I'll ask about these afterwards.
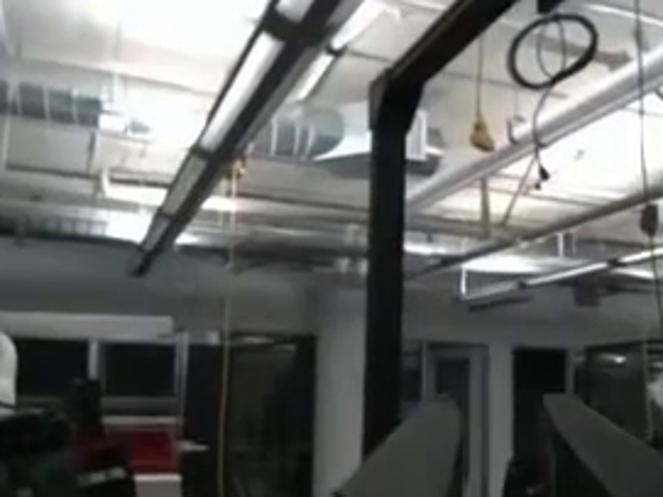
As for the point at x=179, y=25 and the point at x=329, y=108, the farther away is the point at x=329, y=108.
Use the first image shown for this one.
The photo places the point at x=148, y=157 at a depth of 4.2 meters.
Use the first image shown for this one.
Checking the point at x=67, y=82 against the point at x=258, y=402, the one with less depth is the point at x=67, y=82.
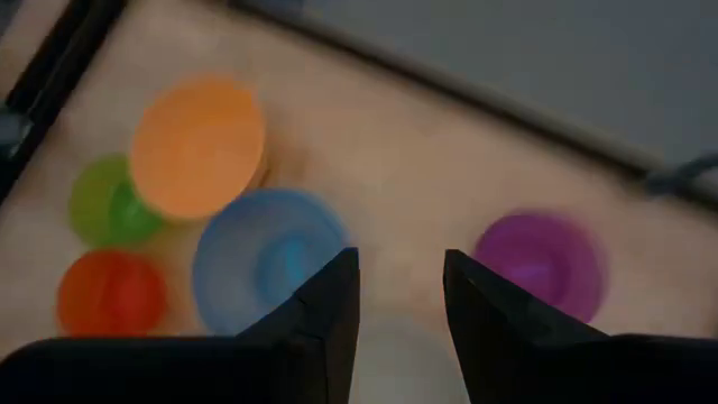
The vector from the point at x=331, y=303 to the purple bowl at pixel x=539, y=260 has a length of 0.4 meters.
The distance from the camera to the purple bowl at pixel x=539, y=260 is 0.4 meters.
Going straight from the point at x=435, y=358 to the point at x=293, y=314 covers 0.4 meters.
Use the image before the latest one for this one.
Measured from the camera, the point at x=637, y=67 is 3.4 meters away.
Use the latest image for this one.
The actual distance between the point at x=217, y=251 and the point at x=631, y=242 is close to 0.4 meters.
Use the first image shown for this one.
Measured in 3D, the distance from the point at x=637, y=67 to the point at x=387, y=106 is 2.8 meters.
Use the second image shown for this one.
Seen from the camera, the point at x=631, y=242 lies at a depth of 0.4 meters.
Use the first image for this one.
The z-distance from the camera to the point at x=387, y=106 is 0.9 meters.
